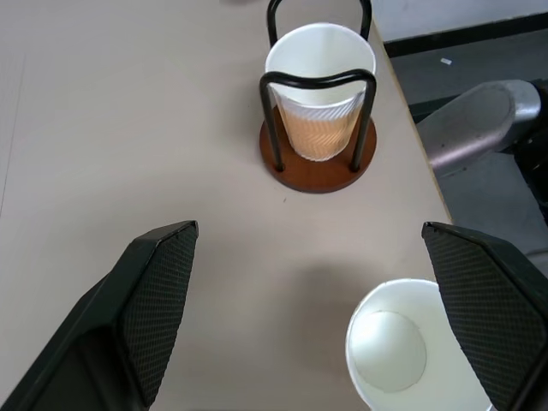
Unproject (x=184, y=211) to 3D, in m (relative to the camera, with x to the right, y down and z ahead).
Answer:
(-0.082, 0.005, 0.305)

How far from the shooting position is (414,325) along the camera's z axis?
0.773ft

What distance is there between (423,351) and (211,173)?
0.22m

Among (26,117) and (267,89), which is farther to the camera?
(26,117)

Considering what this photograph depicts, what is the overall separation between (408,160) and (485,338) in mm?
244

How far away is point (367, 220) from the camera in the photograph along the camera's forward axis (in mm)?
285

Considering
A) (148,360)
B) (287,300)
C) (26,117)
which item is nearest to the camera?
(148,360)

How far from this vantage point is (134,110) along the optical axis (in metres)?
0.35

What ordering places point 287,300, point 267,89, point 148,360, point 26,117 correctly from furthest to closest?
point 26,117, point 287,300, point 267,89, point 148,360

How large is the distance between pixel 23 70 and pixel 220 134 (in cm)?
26.4

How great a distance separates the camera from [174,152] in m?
0.33

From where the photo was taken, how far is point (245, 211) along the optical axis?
299 mm

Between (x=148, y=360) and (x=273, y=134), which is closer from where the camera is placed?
(x=148, y=360)

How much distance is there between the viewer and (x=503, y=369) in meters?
0.07

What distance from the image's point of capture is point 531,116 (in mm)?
397

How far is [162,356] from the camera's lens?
7.5 centimetres

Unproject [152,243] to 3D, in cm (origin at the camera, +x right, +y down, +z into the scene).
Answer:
(-2.7, 0.8, 7.5)

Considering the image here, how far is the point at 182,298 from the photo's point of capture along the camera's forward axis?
0.295ft

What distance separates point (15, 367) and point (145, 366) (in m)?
0.31

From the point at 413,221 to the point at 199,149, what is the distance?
20.4 centimetres

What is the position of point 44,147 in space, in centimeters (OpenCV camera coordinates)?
(-24.0, -6.2, 34.7)

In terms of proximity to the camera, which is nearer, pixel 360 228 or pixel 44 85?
pixel 360 228
